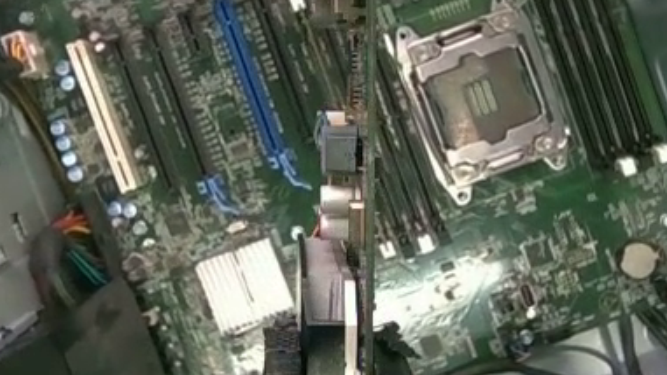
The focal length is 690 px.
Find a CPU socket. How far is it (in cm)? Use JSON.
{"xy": [487, 113], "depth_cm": 37.6}
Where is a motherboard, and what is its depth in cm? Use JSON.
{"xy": [184, 81], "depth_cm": 38.2}
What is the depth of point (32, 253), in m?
0.327
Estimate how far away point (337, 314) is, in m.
0.139
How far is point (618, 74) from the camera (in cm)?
37.3
